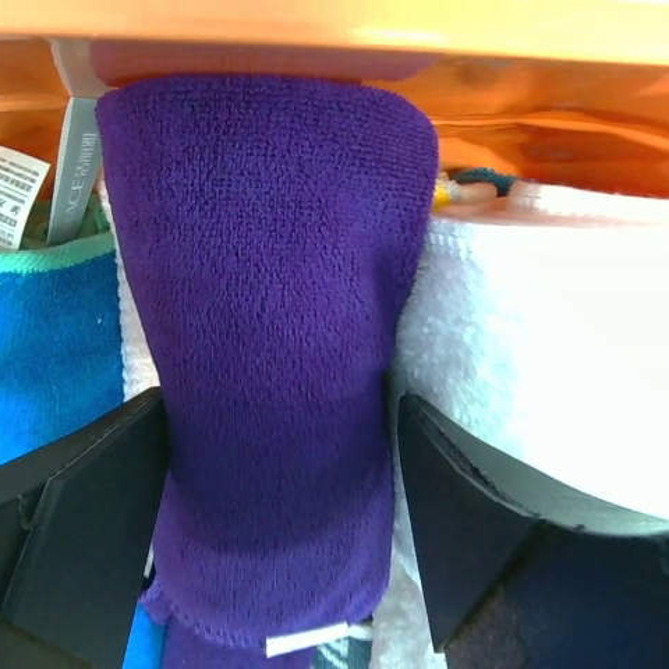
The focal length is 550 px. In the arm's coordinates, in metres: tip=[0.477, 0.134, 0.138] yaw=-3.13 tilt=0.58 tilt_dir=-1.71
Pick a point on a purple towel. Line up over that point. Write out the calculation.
Purple towel: pixel (272, 195)
Where the gripper would land: (284, 403)
Gap right in the image ≈ -0.003 m
Gap up in the image ≈ 0.056 m
Image right, in the arm's axes = (cos(yaw), sin(yaw)) = (cos(-3.13), sin(-3.13)) = (-1.000, -0.012)
Image up, in the arm's axes = (-sin(yaw), cos(yaw)) = (0.012, -1.000)
Move = gap right × image right + gap up × image up = -0.003 × (-1.000, -0.012) + 0.056 × (0.012, -1.000) = (0.004, -0.056) m
Target = tip + move = (0.477, 0.134) + (0.004, -0.056) = (0.481, 0.078) m
Distance to move = √(0.004² + (-0.056)²) = 0.056 m
Lined up before moving (within 0.02 m)? 0.056 ≥ 0.02, so no
